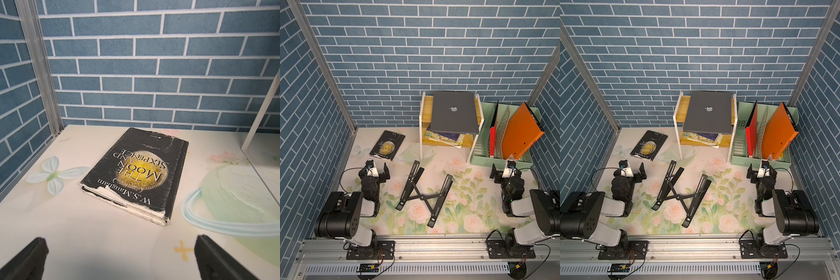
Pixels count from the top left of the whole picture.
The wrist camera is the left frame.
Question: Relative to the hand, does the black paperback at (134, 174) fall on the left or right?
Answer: Right.

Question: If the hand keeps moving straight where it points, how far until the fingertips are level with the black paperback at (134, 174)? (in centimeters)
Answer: 17.4 centimeters.

